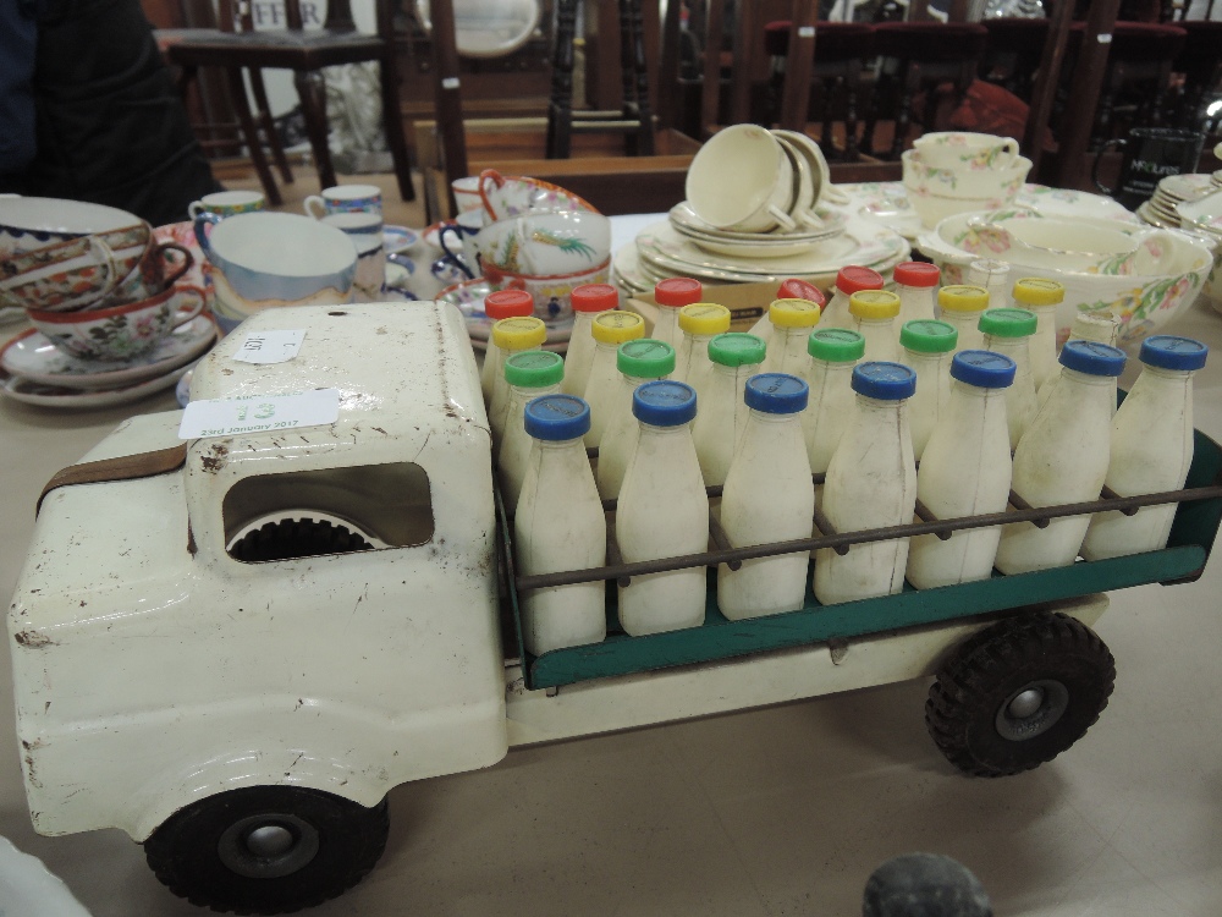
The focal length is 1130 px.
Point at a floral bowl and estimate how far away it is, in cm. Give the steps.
Pixel: (1085, 286)
Edges: (917, 242), (1198, 291)
Size in the image = √((1198 − 917)² + (291 − 242)²) = 285 px
True size ≈ 18.6 cm
Distance = focal length × true size ÷ size in the image = 1130 × 18.6 ÷ 285 = 73.7 cm
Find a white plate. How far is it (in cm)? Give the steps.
Pixel: (749, 270)
Edges: (642, 258), (906, 251)
Size in the image = √((906 − 642)² + (258 − 251)²) = 264 px
True size ≈ 18.6 cm
Distance = focal length × true size ÷ size in the image = 1130 × 18.6 ÷ 264 = 79.6 cm
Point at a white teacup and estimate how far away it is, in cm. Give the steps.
Pixel: (545, 243)
Edges: (475, 248), (610, 239)
Size in the image = √((610 − 475)² + (248 − 239)²) = 135 px
True size ≈ 9.1 cm
Distance = focal length × true size ÷ size in the image = 1130 × 9.1 ÷ 135 = 76.2 cm
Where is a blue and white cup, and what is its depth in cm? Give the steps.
Pixel: (276, 262)
Edges: (203, 251), (356, 272)
Size in the image = √((356 − 203)² + (272 − 251)²) = 154 px
True size ≈ 10.3 cm
Distance = focal length × true size ÷ size in the image = 1130 × 10.3 ÷ 154 = 75.6 cm
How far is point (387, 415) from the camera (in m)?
0.47
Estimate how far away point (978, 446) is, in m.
0.50
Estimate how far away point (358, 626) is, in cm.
47.8
